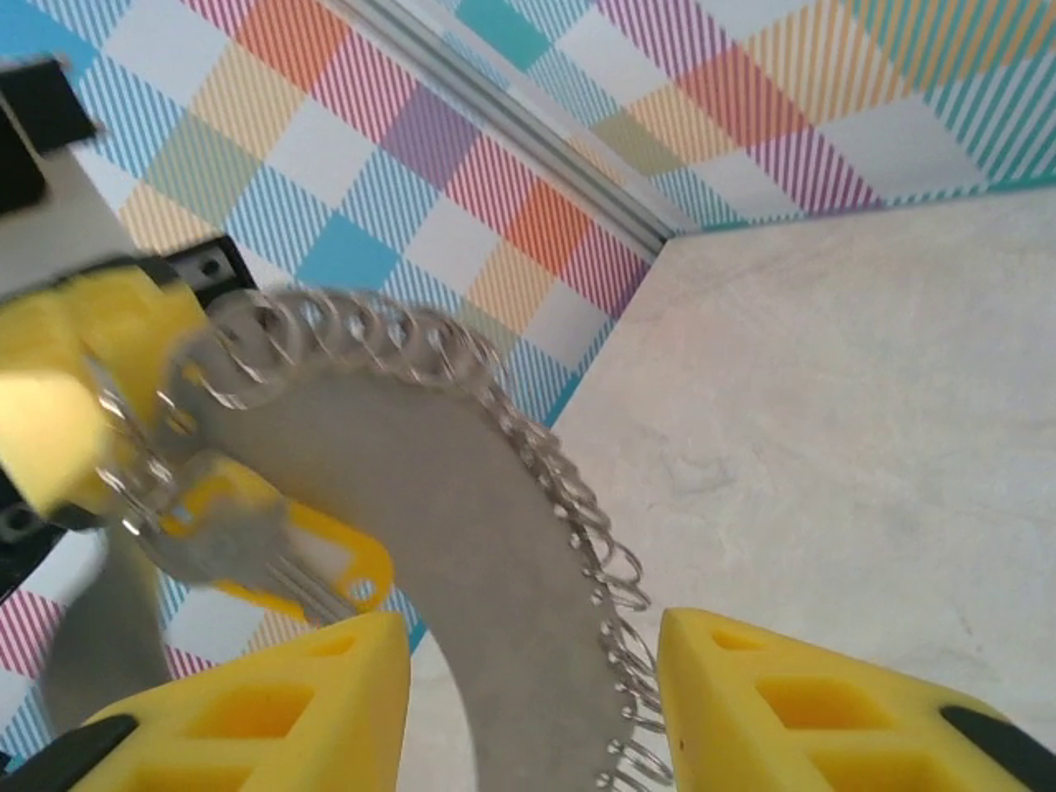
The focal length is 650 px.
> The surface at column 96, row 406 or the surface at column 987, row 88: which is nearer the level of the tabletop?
surface at column 987, row 88
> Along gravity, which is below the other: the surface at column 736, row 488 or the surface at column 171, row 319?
surface at column 736, row 488
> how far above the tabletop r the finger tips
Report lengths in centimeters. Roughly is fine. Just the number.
27
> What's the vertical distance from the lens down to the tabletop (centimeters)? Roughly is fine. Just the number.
32
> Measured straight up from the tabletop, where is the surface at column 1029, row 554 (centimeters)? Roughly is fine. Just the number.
0
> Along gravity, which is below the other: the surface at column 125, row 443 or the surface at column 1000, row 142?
surface at column 1000, row 142
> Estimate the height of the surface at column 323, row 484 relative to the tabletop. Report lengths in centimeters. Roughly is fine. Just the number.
29
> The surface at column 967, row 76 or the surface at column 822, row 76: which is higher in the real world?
surface at column 822, row 76
